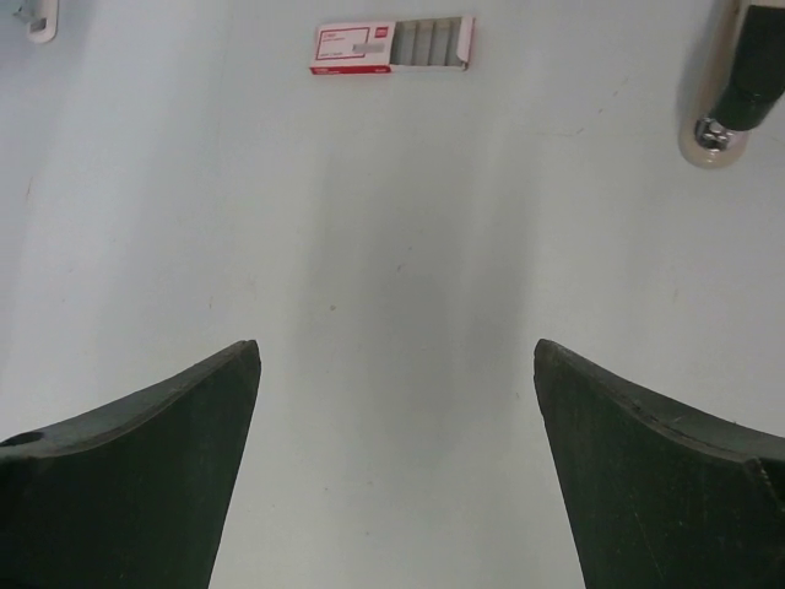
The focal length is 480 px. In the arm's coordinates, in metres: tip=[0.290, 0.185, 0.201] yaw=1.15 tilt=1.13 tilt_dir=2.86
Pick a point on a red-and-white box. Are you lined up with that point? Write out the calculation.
Red-and-white box: pixel (426, 43)
Going straight down, the gripper lands at: (473, 379)
Gap right in the image ≈ -0.024 m
Gap up in the image ≈ 0.252 m
Image right, in the arm's axes = (cos(yaw), sin(yaw)) = (cos(1.15), sin(1.15)) = (0.408, 0.913)
Image up, in the arm's axes = (-sin(yaw), cos(yaw)) = (-0.913, 0.408)
Move = gap right × image right + gap up × image up = -0.024 × (0.408, 0.913) + 0.252 × (-0.913, 0.408) = (-0.240, 0.081) m
Goal = tip + move = (0.290, 0.185) + (-0.240, 0.081) = (0.050, 0.266) m
Distance to move = √((-0.240)² + 0.081²) = 0.253 m
Lined up (within 0.02 m)? 0.253 ≥ 0.02, so no
